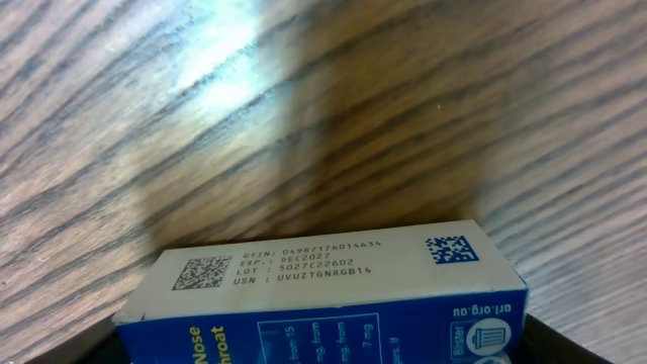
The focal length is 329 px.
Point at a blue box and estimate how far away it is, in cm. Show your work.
Location: (323, 293)
Endpoints: (134, 291), (526, 291)
Apparent span = 526 - 134 = 392 px
True span ≈ 8.0 cm
Distance from the camera = focal length · true span / apparent span = 329 · 8.0 / 392 = 6.7 cm
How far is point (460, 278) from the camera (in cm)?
6.3
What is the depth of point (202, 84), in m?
0.073
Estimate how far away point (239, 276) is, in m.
0.072
